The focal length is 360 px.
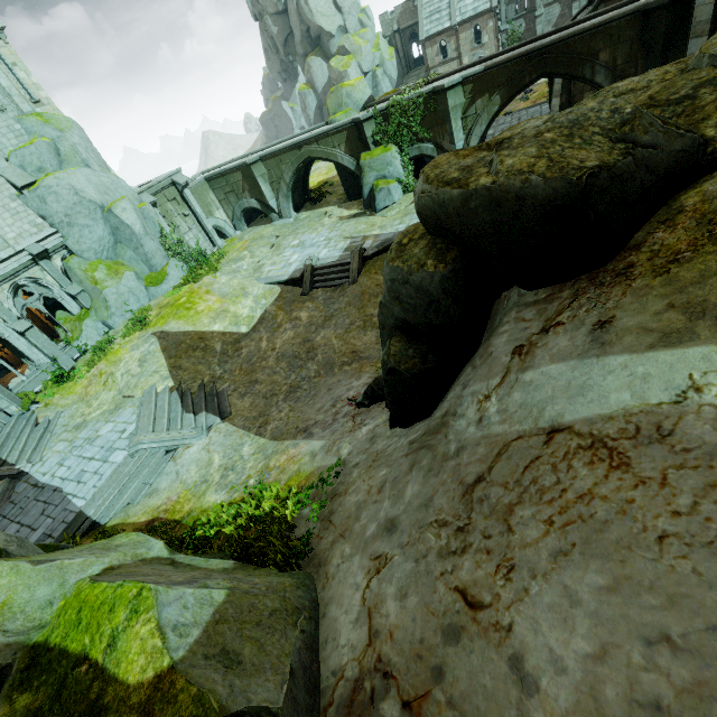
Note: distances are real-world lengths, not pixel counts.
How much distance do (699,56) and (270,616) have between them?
9063 millimetres

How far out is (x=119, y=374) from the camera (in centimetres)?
1791

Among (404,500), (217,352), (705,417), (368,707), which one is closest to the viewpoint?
(705,417)

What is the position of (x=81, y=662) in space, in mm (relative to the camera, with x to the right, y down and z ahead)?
(-2542, 2789, 3287)

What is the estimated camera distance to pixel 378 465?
235 inches

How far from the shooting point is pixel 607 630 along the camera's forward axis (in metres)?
2.23

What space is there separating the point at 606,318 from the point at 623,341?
0.36 metres

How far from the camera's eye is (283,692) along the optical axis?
315 cm

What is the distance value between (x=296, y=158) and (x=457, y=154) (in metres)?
23.6

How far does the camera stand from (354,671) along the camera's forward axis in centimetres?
361

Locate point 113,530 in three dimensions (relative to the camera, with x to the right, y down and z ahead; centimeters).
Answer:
(-733, 515, 1073)

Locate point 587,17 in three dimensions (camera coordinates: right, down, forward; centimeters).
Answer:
(1186, -1766, 1856)

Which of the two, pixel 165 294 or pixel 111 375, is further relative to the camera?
pixel 165 294

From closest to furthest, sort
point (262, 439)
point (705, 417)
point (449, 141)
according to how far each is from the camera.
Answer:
point (705, 417) → point (262, 439) → point (449, 141)

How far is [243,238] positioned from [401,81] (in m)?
36.3

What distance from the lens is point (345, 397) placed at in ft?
40.3

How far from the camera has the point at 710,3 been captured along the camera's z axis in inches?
573

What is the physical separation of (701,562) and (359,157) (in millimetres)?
26290

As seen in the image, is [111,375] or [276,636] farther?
[111,375]

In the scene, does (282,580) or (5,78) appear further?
(5,78)

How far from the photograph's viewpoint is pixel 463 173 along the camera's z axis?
182 inches

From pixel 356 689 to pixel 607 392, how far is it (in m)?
3.66

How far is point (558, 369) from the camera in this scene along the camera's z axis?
3676mm
